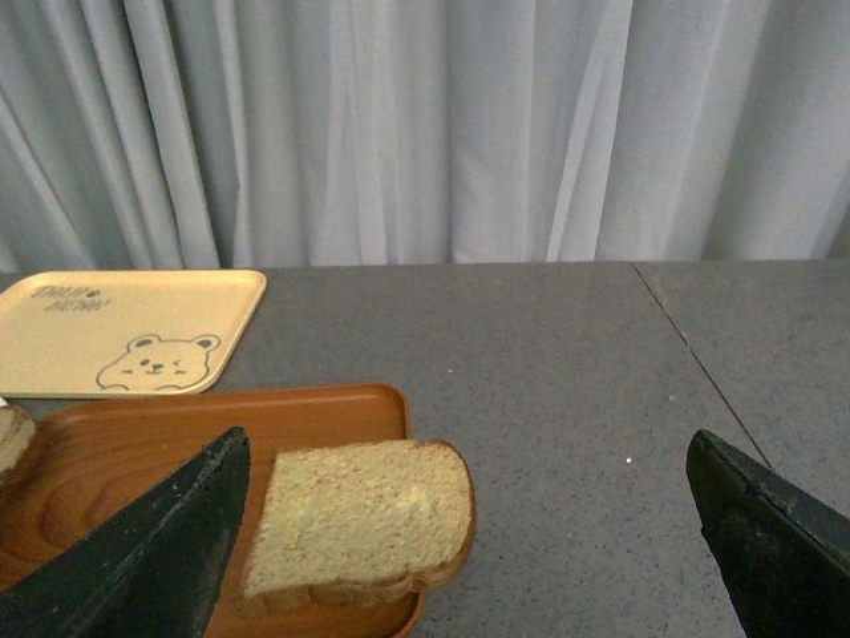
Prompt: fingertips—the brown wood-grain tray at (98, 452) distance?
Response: 0.426 m

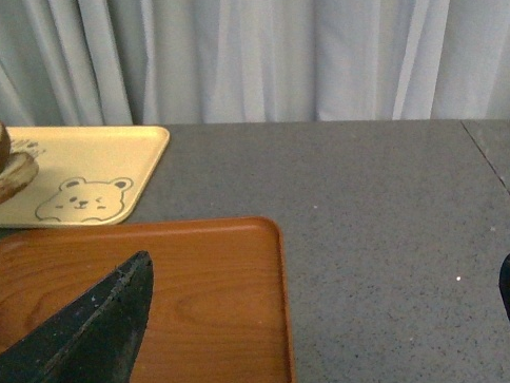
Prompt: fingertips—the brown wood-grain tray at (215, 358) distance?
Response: 0.280 m

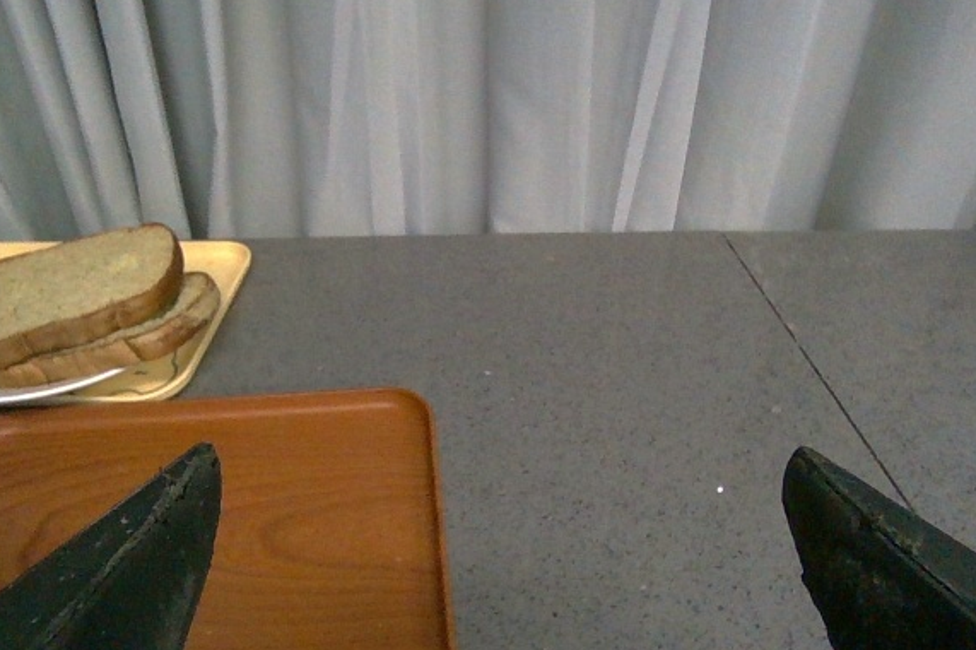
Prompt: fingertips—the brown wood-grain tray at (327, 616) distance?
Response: 0.280 m

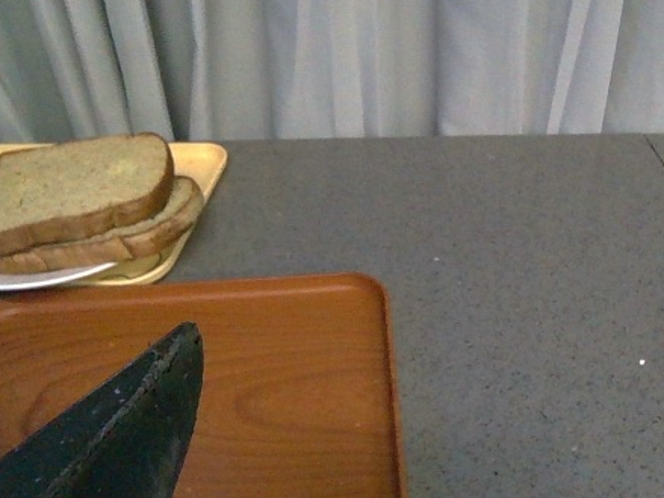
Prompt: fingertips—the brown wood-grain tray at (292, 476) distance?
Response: 0.280 m

